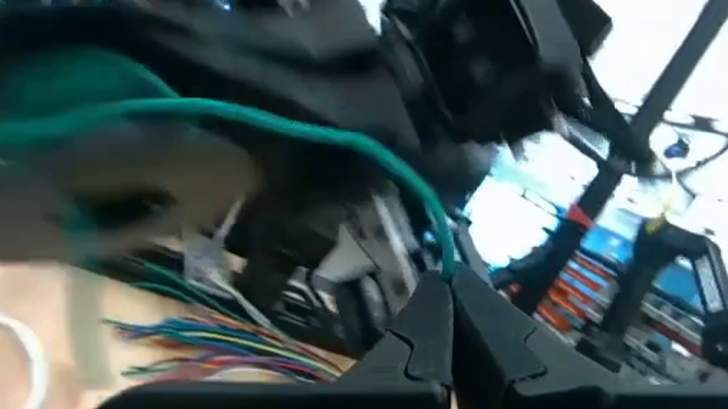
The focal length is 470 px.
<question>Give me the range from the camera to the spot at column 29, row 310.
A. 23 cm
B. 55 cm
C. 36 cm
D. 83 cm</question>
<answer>C</answer>
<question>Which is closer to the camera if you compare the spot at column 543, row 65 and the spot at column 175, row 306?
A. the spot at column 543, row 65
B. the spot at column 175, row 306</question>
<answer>A</answer>
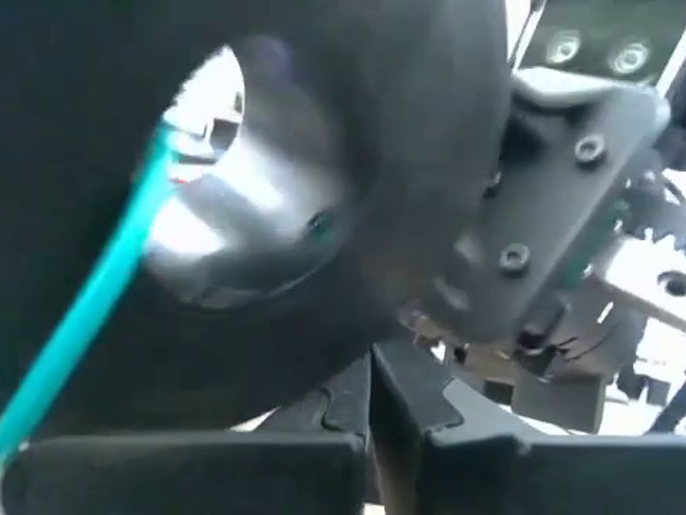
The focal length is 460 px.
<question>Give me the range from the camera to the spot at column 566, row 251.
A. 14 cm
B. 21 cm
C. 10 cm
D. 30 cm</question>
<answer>C</answer>
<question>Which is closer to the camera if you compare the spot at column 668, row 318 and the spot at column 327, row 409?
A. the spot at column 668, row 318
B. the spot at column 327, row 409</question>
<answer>B</answer>
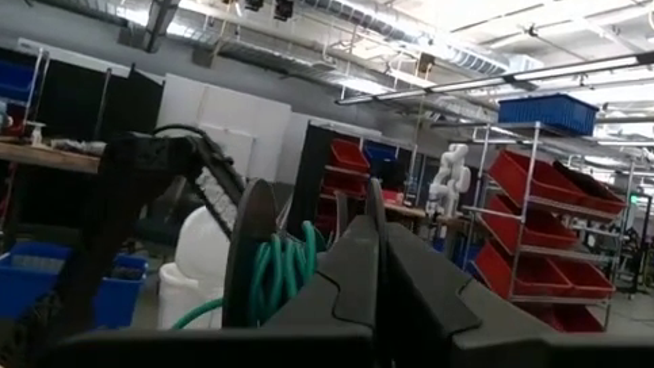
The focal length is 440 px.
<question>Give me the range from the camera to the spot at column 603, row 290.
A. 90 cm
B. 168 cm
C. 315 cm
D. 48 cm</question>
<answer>C</answer>
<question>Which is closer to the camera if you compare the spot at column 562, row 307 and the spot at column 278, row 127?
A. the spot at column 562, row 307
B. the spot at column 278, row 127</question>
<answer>A</answer>
